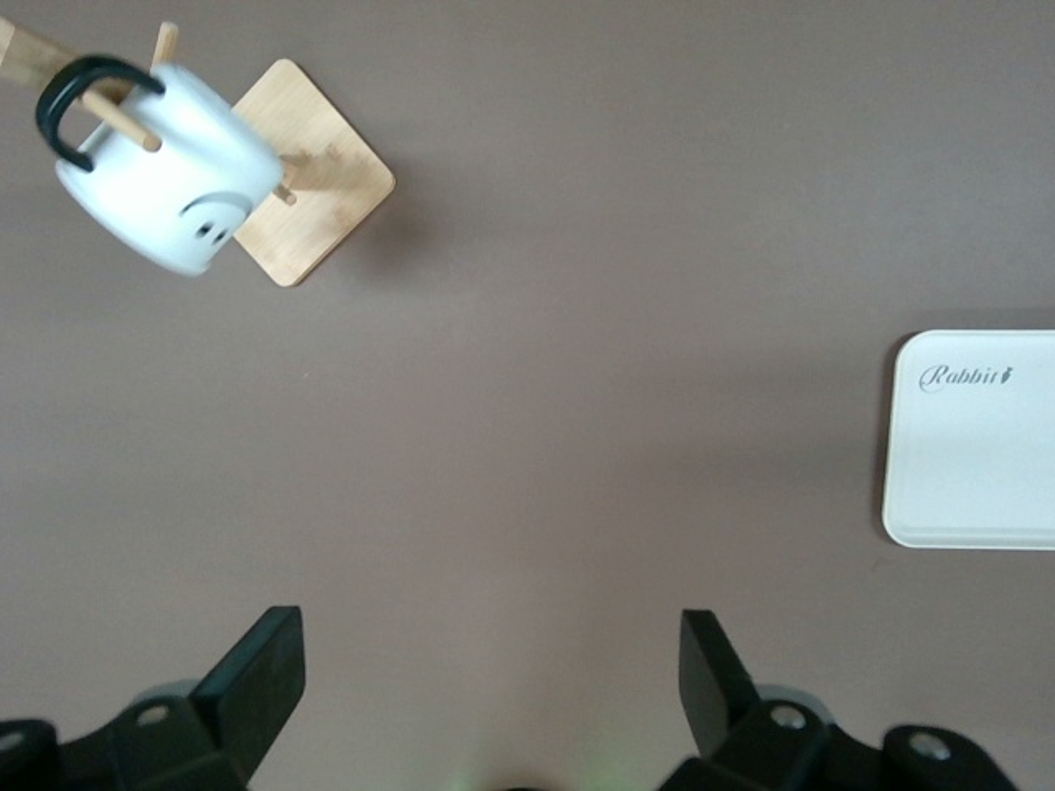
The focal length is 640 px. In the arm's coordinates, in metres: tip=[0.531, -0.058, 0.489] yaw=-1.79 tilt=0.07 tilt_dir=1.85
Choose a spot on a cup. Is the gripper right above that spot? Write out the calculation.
Cup: at (173, 163)
Where the gripper would land: (552, 405)
Offset right in the image ≈ -0.198 m
Offset up in the image ≈ 0.173 m
Image right, in the arm's axes = (cos(yaw), sin(yaw)) = (cos(-1.79), sin(-1.79)) = (-0.217, -0.976)
Image up, in the arm's axes = (-sin(yaw), cos(yaw)) = (0.976, -0.217)
Move = offset right × image right + offset up × image up = -0.198 × (-0.217, -0.976) + 0.173 × (0.976, -0.217) = (0.212, 0.156) m
Goal = tip + move = (0.531, -0.058) + (0.212, 0.156) = (0.743, 0.098) m
Distance to move = √(0.212² + 0.156²) = 0.263 m
Lined up (within 0.02 m)? 0.263 ≥ 0.02, so no
